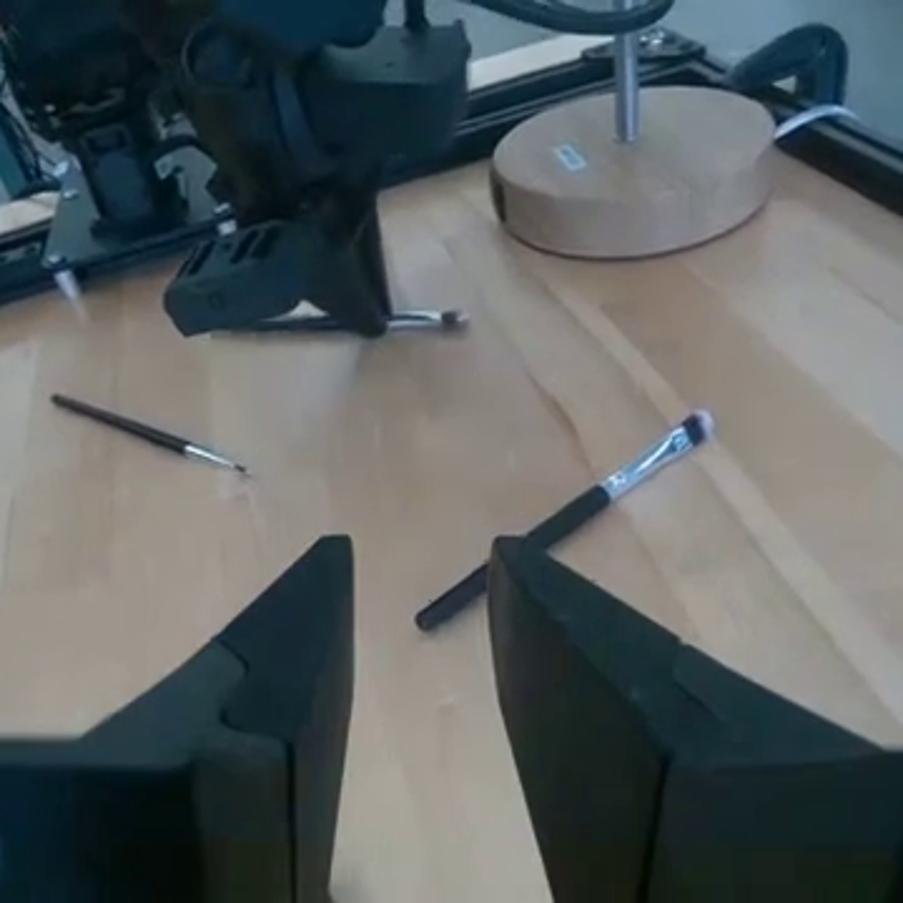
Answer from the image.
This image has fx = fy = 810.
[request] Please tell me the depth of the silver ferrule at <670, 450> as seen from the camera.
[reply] About 0.295m
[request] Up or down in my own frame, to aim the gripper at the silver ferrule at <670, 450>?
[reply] Down
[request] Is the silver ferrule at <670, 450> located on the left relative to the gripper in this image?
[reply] No
